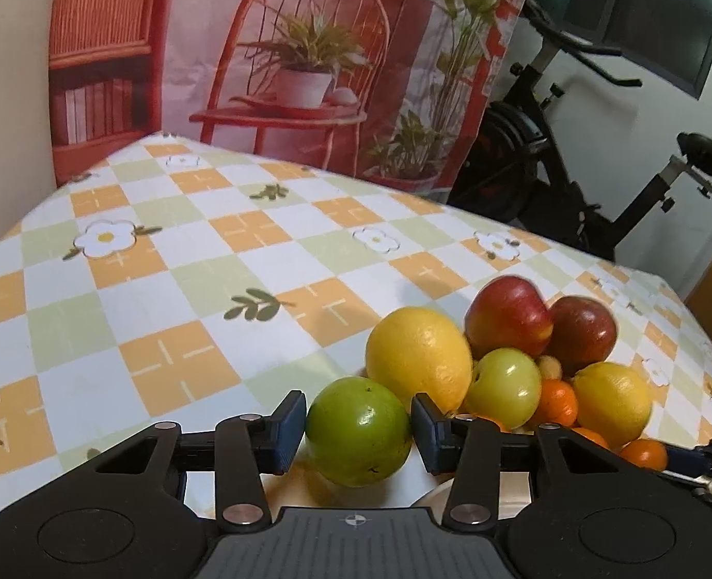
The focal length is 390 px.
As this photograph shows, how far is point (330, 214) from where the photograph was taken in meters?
0.370

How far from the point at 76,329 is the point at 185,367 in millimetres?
79

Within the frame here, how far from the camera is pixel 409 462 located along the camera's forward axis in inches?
7.23

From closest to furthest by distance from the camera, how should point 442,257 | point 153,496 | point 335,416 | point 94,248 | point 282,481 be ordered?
point 153,496
point 335,416
point 282,481
point 94,248
point 442,257

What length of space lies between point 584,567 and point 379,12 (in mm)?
963

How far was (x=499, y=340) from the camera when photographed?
226 mm

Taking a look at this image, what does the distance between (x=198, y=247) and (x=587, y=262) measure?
1.577ft

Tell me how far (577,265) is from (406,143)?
751 millimetres

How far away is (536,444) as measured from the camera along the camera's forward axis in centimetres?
8.6

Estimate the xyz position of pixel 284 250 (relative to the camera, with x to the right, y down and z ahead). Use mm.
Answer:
(-57, -31, 304)

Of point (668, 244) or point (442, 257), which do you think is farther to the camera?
point (668, 244)

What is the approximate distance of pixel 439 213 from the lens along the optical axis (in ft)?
1.445

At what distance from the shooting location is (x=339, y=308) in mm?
266

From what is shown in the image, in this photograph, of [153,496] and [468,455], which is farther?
[468,455]

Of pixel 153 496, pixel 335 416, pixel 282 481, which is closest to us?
pixel 153 496

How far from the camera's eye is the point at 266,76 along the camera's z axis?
0.687 m

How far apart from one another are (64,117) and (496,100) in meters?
1.312

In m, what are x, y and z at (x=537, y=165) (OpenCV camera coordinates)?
(0.633, -0.439, 1.201)

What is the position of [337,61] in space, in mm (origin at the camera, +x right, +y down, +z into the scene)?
(-41, -511, 758)

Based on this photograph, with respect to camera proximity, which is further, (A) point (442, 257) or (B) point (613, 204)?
(B) point (613, 204)

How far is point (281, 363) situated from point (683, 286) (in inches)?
59.22

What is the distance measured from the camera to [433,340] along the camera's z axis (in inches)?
7.39

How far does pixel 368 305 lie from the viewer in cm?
27.5
